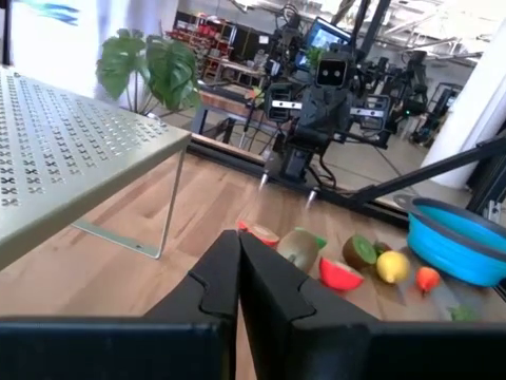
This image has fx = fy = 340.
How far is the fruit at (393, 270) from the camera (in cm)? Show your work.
True size ≈ 4.9 cm
Edges: (393, 251), (393, 283)
Apparent size = 283 - 251 = 32 px
Distance from the camera = focal length * true size / apparent size = 340 * 4.9 / 32 = 52.1 cm
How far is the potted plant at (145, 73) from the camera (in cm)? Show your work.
True size ≈ 16.1 cm
Edges: (98, 62), (197, 86)
Apparent size = sqrt((197 - 98)^2 + (86 - 62)^2) = 102 px
Distance from the camera = focal length * true size / apparent size = 340 * 16.1 / 102 = 53.7 cm
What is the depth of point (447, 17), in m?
3.701
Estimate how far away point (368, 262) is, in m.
0.540
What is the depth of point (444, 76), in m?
3.872
